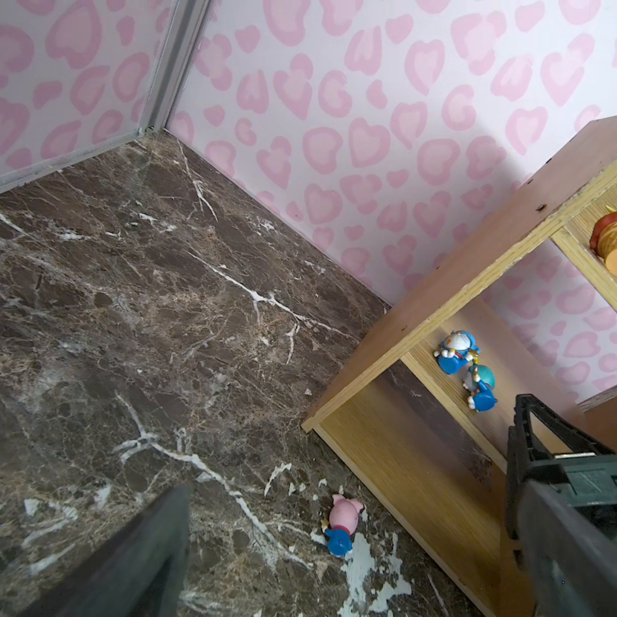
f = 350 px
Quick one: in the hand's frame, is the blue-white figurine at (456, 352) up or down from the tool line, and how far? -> The gripper should go 0.098 m down.
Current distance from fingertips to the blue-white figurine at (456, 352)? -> Looks like 0.254 m.
